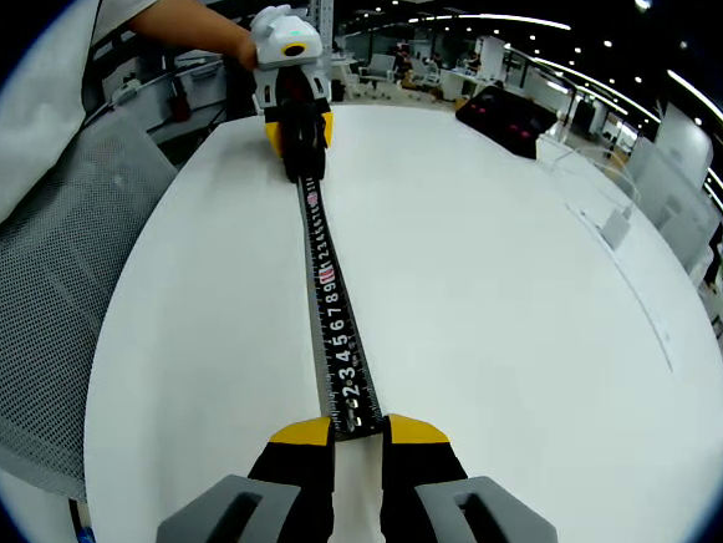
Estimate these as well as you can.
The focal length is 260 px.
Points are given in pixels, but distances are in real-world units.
point-to-point distance pixel x=235, y=486–pixel x=228, y=422: 8 cm.
pixel x=235, y=486 z distance from camera: 5 cm.
pixel x=222, y=360 distance to camera: 14 cm.
pixel x=222, y=360 ↔ pixel x=406, y=249 distance: 16 cm.
closest to lens, pixel x=406, y=249 or pixel x=256, y=404: Pixel x=256, y=404.
Distance (pixel x=480, y=108, pixel x=355, y=82): 464 cm.
